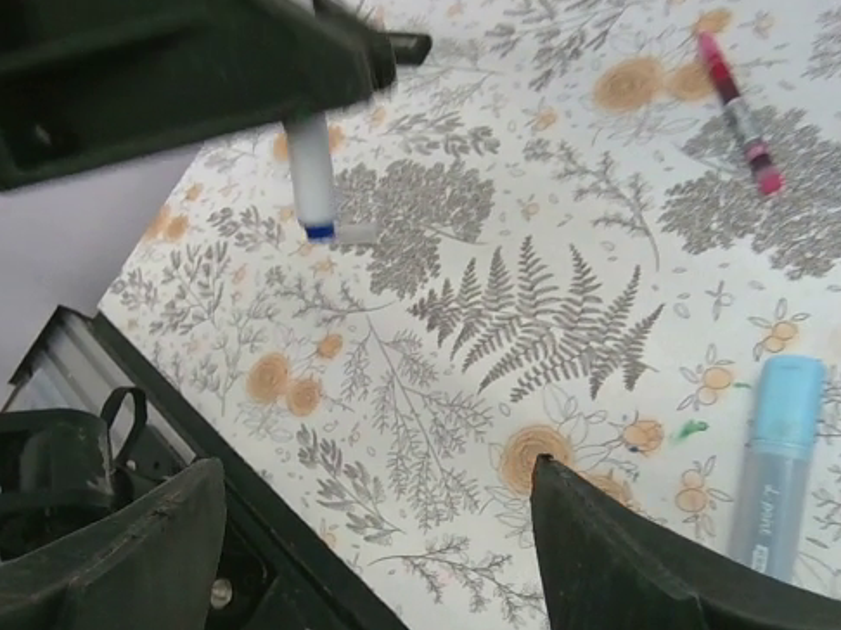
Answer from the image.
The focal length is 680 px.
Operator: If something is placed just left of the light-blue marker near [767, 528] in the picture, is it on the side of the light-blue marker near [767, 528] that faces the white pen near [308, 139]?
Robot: yes
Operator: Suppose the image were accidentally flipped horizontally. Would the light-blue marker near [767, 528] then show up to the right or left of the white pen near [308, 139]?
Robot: left
